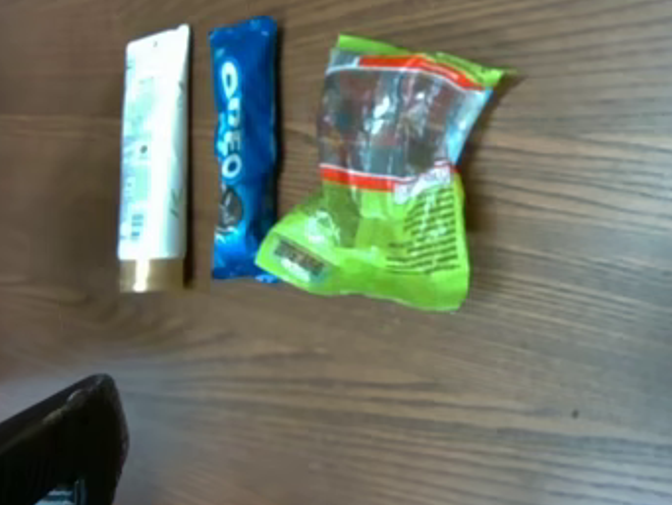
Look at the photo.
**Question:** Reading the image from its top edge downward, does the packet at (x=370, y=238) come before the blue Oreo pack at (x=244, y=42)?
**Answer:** No

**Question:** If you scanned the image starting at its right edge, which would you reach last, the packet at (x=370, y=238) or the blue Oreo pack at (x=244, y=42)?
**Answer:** The blue Oreo pack

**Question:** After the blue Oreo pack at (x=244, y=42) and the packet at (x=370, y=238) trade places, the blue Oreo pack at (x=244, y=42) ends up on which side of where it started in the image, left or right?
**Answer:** Right

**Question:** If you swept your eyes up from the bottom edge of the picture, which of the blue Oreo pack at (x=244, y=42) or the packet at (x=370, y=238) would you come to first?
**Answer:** The packet

